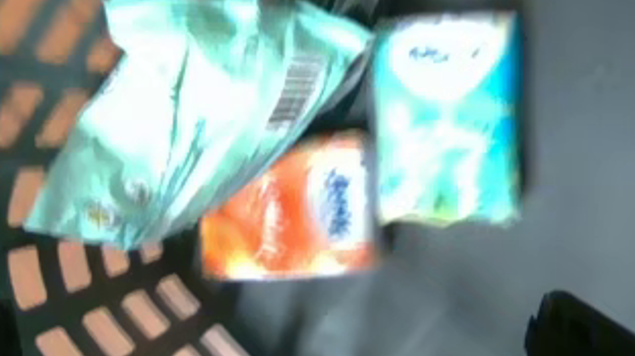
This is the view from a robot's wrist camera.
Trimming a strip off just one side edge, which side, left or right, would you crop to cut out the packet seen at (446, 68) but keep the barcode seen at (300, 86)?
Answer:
right
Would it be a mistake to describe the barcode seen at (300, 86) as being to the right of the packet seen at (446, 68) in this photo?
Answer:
yes
